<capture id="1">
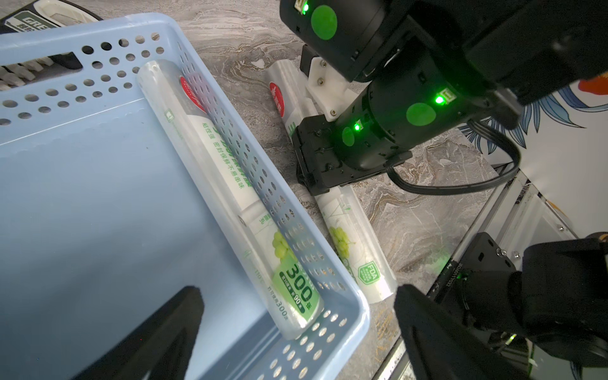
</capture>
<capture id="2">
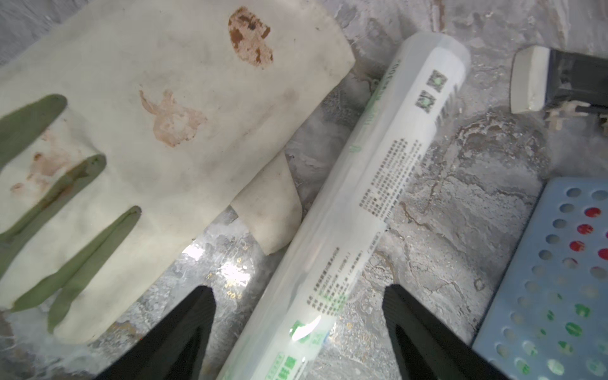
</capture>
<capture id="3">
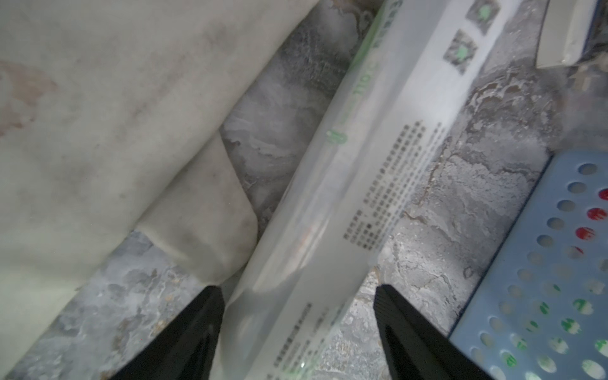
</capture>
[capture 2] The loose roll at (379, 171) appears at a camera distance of 13 centimetres.
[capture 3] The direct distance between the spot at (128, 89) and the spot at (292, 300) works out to 9 centimetres.
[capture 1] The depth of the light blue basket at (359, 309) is 17 centimetres.
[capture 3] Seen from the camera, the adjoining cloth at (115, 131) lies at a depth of 7 centimetres.
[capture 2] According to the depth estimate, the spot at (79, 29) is 12 centimetres from the camera.
